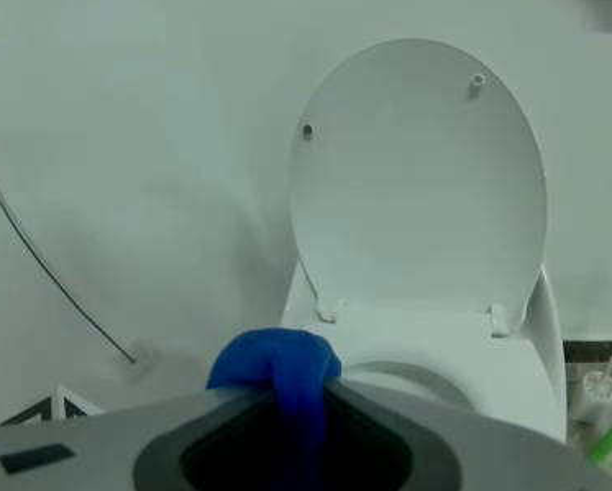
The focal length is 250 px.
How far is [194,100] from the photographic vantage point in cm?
66.6

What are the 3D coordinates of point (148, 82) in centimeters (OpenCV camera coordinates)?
(-42.8, -45.2, 54.6)

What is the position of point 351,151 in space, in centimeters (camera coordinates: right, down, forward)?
(6.9, -14.0, 35.7)

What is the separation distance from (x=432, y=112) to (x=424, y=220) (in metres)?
0.144

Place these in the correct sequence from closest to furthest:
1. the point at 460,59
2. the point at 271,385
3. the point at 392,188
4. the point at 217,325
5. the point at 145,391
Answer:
1. the point at 271,385
2. the point at 460,59
3. the point at 392,188
4. the point at 145,391
5. the point at 217,325

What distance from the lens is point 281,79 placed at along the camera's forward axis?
62.4cm

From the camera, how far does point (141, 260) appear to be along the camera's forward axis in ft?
1.845

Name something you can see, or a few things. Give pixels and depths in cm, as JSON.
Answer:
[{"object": "cloth", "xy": [284, 380], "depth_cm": 9.1}]

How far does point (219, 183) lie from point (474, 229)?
700 millimetres

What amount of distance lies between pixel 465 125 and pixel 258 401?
349 millimetres

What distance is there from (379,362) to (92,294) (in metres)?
0.623

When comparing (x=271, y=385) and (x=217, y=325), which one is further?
(x=217, y=325)

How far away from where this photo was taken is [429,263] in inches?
13.02

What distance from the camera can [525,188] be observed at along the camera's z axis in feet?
0.771

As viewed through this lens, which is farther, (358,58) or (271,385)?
(358,58)

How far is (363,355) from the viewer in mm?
327

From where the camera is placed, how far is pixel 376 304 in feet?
1.260

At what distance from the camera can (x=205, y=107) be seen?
2.295 ft
